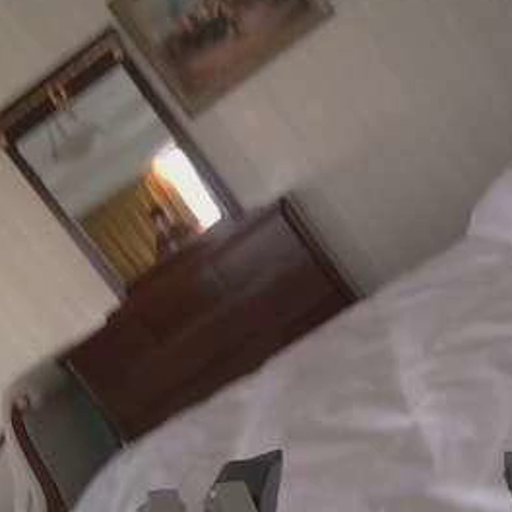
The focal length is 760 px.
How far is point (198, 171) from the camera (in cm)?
340.9
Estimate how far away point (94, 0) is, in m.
3.306
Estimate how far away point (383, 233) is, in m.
3.535
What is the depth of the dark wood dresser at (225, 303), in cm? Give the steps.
Physical size: about 113.8 cm
Endpoints: (91, 394), (316, 243)
Size in the image = sqrt((316 - 91)^2 + (394 - 243)^2) = 271 px
Distance = focal length * physical size / size in the image = 760 * 113.8 / 271 = 319.1 cm
